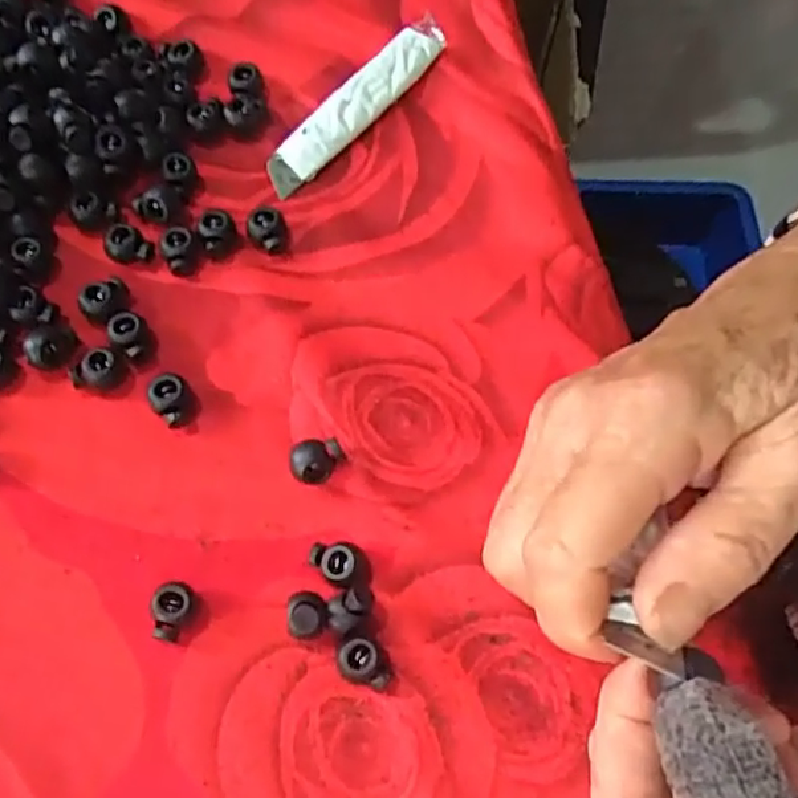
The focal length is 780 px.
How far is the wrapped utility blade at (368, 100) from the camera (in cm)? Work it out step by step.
Endpoints: (272, 184), (439, 28)
True size ≈ 9.8 cm
Size in pixels = √((439 − 272)² + (184 − 28)²) = 229 px
Depth = focal length × true size ÷ size in pixels = 780 × 9.8 ÷ 229 = 33.4 cm
